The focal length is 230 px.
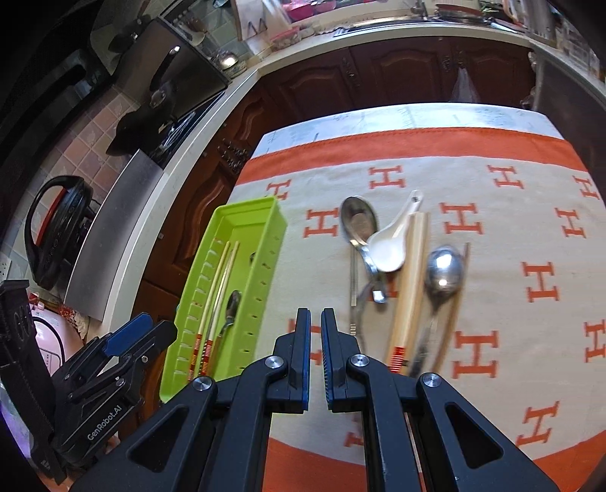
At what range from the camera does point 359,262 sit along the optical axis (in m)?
0.257

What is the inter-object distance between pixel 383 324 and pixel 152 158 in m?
0.644

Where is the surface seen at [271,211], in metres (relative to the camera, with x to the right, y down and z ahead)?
(-0.052, -0.059, 0.282)

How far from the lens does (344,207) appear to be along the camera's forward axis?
0.868 feet

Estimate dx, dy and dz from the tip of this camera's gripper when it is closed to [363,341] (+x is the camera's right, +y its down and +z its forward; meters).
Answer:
(0.048, 0.045, 0.088)

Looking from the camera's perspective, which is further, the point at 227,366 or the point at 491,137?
the point at 491,137

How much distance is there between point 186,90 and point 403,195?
0.917 meters

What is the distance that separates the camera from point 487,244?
203mm

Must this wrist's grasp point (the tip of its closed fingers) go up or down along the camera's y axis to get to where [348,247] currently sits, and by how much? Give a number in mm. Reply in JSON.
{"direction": "up", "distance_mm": 51}

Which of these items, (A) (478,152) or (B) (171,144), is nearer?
(A) (478,152)

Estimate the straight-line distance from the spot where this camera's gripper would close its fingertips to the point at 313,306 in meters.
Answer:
0.128

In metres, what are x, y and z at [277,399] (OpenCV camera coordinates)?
(-0.012, 0.046, 0.066)

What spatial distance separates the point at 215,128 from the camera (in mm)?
504

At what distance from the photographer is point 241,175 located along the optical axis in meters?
0.446

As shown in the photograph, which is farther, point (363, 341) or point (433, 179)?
point (433, 179)

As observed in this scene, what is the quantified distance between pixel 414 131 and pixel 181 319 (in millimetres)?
456

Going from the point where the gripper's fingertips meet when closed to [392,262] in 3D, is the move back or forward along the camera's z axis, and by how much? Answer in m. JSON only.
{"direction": "forward", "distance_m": 0.097}

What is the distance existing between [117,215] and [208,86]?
0.653m

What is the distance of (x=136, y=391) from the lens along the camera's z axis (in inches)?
3.65

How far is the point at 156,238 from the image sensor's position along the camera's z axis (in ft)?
1.271

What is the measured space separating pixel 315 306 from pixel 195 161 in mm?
439

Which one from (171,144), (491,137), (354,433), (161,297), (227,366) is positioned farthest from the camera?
(171,144)

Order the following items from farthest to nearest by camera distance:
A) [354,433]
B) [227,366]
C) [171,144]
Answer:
[171,144]
[227,366]
[354,433]

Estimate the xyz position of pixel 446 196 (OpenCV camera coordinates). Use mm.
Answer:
(164, -78, 247)

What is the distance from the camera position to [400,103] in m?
0.719

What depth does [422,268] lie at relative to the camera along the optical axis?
0.725 feet

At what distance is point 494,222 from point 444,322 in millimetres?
134
